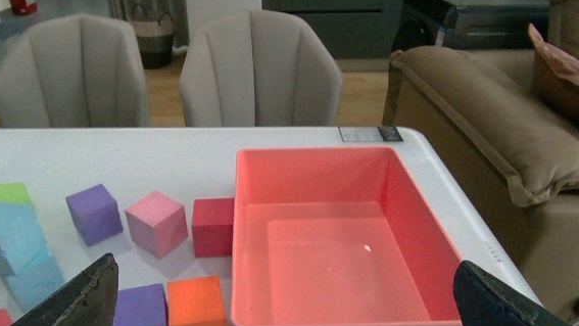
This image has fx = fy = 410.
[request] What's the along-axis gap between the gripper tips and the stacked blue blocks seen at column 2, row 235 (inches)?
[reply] approximately 10.8 in
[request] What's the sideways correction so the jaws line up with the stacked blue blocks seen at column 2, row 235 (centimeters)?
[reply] left by 28.1 cm
